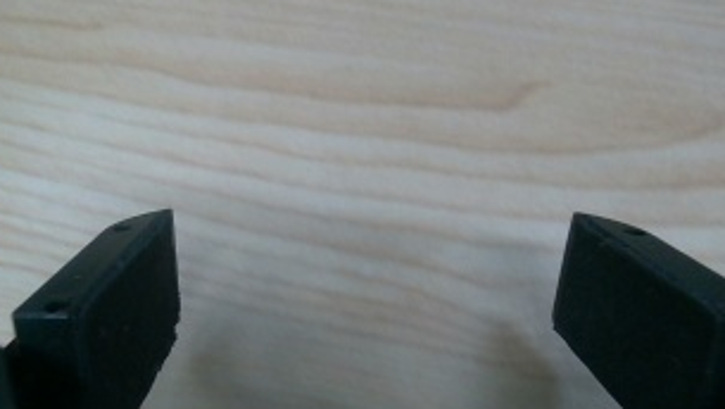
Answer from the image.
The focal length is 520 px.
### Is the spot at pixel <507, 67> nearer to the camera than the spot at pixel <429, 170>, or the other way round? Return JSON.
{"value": "spot at pixel <429, 170>"}

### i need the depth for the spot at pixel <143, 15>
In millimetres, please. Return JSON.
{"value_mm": 163}

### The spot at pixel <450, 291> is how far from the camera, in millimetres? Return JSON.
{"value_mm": 119}

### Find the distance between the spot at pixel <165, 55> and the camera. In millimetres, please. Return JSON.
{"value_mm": 154}

